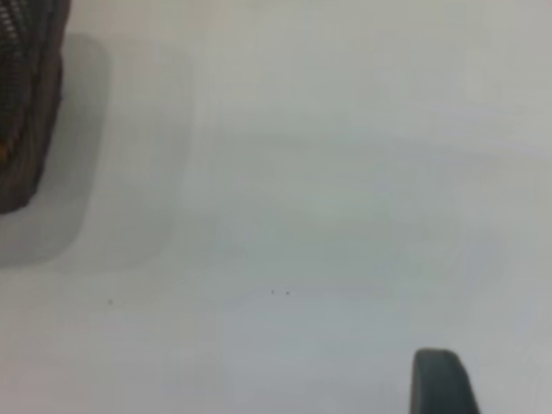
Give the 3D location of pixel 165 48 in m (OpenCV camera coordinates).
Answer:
(-0.087, -0.126, 0.545)

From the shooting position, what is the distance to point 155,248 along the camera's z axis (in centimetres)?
46.2

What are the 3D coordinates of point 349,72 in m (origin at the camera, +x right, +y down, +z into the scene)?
(0.058, -0.106, 0.533)

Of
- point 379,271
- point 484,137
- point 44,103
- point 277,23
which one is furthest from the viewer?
point 277,23

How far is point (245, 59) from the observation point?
1.770ft

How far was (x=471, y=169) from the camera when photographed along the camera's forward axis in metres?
0.489

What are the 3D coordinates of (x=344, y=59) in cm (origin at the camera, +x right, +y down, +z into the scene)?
(5.4, -11.7, 53.9)

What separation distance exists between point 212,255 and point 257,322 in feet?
0.190

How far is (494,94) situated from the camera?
1.709 feet

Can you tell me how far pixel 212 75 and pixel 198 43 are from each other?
3.4 centimetres

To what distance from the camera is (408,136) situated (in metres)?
0.503

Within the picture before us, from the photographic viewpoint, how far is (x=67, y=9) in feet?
1.433

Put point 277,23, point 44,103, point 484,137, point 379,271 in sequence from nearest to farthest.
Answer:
point 44,103 → point 379,271 → point 484,137 → point 277,23

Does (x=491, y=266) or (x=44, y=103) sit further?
(x=491, y=266)

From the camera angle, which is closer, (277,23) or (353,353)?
(353,353)

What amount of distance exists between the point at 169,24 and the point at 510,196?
0.300 m

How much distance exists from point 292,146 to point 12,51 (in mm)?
223

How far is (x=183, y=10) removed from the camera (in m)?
0.564

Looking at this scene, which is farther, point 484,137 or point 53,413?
point 484,137

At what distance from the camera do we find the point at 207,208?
47.7cm

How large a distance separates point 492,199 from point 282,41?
0.209 m

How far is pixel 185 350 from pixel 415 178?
202mm

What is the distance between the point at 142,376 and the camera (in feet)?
1.379
